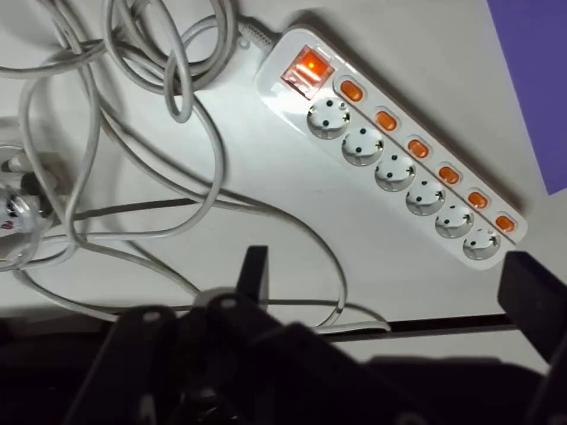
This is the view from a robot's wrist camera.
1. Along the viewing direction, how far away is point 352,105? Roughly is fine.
38 cm
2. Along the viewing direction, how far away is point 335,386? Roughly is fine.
8 cm
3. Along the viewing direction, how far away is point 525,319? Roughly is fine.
14 cm
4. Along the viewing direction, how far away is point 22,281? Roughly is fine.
55 cm
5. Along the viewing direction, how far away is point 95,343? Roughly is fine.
55 cm
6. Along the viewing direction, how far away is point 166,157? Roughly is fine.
46 cm
